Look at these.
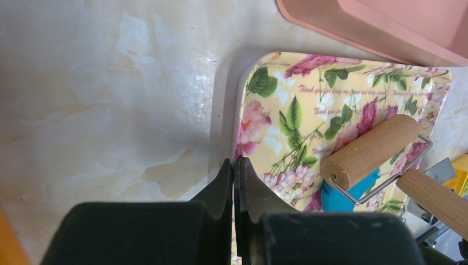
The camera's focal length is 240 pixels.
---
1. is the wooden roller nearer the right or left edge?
Right
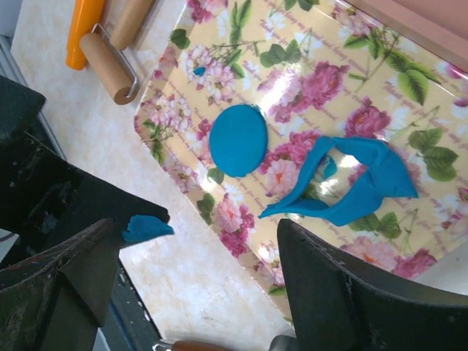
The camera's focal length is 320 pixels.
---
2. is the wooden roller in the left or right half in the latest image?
Left
